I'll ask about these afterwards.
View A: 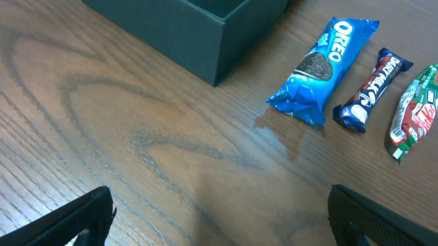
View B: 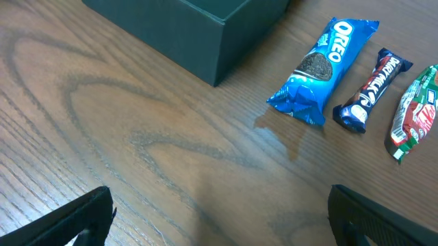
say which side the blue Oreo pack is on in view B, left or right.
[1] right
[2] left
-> [1] right
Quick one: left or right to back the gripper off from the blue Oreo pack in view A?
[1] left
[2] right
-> [1] left
